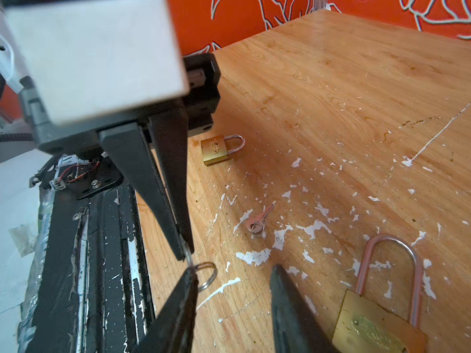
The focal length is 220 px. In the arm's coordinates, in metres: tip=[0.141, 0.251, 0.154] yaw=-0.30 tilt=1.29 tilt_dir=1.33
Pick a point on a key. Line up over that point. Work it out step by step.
Key: at (255, 225)
Spot straight below the gripper: (260, 339)
Gap right in the picture ≈ 0.003 m
Gap up in the picture ≈ 0.101 m
Picture right, in the arm's axes = (cos(yaw), sin(yaw)) = (cos(-0.30), sin(-0.30)) = (0.955, -0.296)
Picture up, in the arm's axes = (-sin(yaw), cos(yaw)) = (0.296, 0.955)
Move = gap right × picture right + gap up × picture up = 0.003 × (0.955, -0.296) + 0.101 × (0.296, 0.955) = (0.033, 0.096) m
Goal = tip + move = (0.141, 0.251) + (0.033, 0.096) = (0.174, 0.347) m
Length of the move = √(0.033² + 0.096²) = 0.102 m
Lined up before moving (within 0.02 m)? 0.102 ≥ 0.02, so no
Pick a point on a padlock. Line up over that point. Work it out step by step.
Padlock: at (216, 152)
Spot straight below the gripper: (260, 339)
Gap right in the picture ≈ -0.048 m
Gap up in the picture ≈ 0.215 m
Picture right, in the arm's axes = (cos(yaw), sin(yaw)) = (cos(-0.30), sin(-0.30)) = (0.955, -0.296)
Picture up, in the arm's axes = (-sin(yaw), cos(yaw)) = (0.296, 0.955)
Move = gap right × picture right + gap up × picture up = -0.048 × (0.955, -0.296) + 0.215 × (0.296, 0.955) = (0.018, 0.220) m
Goal = tip + move = (0.141, 0.251) + (0.018, 0.220) = (0.159, 0.471) m
Length of the move = √(0.018² + 0.220²) = 0.221 m
Lined up before moving (within 0.02 m)? 0.221 ≥ 0.02, so no
